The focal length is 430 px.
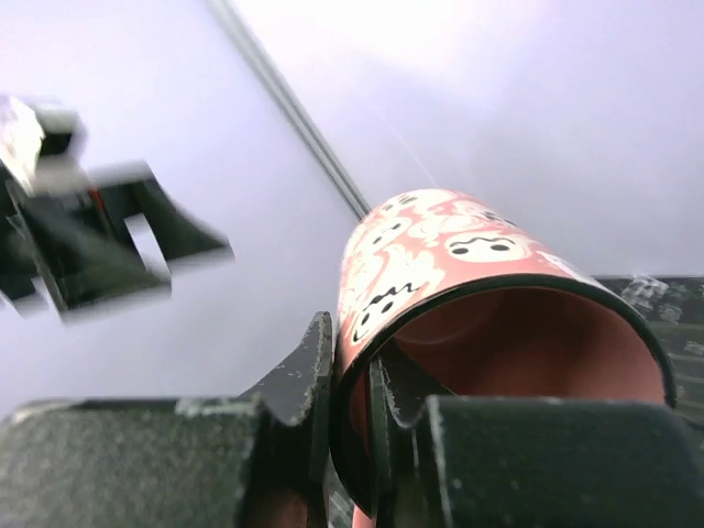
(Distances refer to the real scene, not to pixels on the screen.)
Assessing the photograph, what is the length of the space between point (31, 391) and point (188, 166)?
0.447 metres

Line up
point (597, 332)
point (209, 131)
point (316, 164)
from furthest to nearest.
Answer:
1. point (316, 164)
2. point (209, 131)
3. point (597, 332)

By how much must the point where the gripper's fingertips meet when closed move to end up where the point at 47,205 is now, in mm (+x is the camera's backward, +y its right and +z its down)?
(-173, -231, -67)

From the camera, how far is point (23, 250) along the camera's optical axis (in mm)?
378

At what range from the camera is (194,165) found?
0.802 meters

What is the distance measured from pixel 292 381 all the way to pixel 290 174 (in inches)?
33.62

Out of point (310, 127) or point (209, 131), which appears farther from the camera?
point (310, 127)

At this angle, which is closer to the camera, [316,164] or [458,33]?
[458,33]

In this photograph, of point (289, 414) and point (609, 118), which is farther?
point (609, 118)

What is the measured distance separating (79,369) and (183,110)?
1.595ft

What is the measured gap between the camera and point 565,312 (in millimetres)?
152

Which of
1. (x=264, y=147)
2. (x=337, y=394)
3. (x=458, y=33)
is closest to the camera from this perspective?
(x=337, y=394)

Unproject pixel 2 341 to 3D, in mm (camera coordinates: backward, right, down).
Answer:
(-645, -536, 110)

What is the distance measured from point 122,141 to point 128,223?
1.432 feet

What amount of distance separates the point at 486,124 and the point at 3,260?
1.995ft

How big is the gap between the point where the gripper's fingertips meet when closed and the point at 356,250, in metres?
0.034

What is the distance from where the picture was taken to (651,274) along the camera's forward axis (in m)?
0.639

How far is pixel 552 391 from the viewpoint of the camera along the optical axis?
0.513ft

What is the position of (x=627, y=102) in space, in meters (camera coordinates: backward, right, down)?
(-0.500, 0.319, -0.195)

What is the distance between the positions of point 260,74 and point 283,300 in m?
0.462

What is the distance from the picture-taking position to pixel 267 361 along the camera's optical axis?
86.1 cm

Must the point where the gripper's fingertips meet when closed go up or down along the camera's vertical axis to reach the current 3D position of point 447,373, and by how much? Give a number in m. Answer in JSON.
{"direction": "down", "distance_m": 0.026}

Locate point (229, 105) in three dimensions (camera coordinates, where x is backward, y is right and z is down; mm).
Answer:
(-841, -249, -321)

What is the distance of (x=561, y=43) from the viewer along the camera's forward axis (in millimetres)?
501

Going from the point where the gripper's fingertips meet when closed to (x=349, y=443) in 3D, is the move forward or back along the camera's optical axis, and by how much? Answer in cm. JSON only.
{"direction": "back", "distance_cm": 3.2}

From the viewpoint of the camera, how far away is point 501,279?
10.0cm

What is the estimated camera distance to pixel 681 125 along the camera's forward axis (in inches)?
19.00
